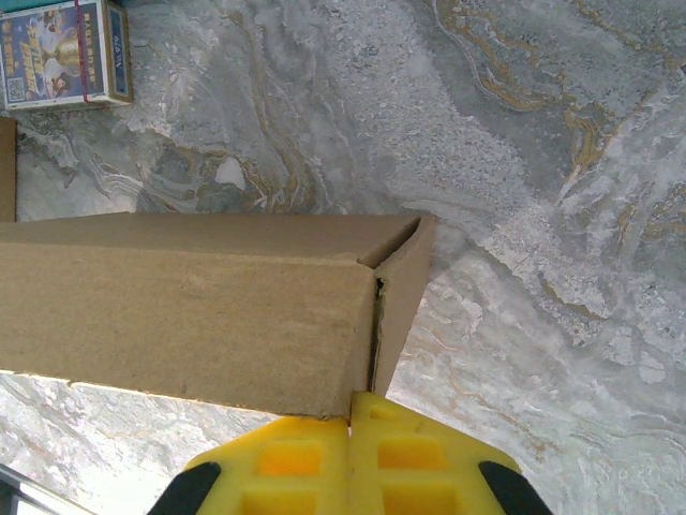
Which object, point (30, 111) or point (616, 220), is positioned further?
point (30, 111)

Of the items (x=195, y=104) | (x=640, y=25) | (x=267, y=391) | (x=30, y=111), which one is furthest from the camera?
(x=30, y=111)

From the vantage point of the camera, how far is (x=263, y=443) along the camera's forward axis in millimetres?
71

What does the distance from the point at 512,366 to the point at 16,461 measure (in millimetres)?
407

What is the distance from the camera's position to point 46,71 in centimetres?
26.7

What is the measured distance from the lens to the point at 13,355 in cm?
10.6

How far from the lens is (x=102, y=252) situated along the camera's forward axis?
0.371ft

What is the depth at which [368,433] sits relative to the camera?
72mm

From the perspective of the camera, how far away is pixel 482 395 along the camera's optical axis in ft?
0.774

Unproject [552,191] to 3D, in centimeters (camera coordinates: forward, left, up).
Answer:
(21.2, -10.6, 3.4)

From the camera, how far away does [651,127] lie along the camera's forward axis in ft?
0.646

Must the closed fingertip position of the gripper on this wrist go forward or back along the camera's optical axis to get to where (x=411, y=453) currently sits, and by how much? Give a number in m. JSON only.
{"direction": "back", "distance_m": 0.021}

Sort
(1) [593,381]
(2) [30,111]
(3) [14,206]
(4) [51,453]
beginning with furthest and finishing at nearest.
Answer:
(4) [51,453]
(3) [14,206]
(2) [30,111]
(1) [593,381]

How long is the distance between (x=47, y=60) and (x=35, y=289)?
231 millimetres

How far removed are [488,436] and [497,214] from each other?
0.126 meters

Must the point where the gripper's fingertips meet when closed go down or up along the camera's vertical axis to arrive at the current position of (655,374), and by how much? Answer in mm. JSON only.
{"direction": "down", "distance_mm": 24}

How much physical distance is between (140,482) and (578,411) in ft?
1.016

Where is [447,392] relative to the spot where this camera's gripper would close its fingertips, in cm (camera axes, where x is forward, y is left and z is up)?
(14.8, -5.8, -4.2)

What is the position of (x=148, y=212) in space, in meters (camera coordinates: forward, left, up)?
(0.273, 0.128, 0.030)

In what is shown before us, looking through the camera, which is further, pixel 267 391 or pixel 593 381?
pixel 593 381

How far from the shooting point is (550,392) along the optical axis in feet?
0.739

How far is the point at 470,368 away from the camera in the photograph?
236 millimetres

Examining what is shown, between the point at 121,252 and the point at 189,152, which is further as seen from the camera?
the point at 189,152

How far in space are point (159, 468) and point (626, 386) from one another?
313 mm

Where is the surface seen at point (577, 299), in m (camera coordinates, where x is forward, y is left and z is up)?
(0.216, -0.121, -0.022)

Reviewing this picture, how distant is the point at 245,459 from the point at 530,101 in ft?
0.695

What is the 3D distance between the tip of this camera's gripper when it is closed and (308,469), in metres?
0.022
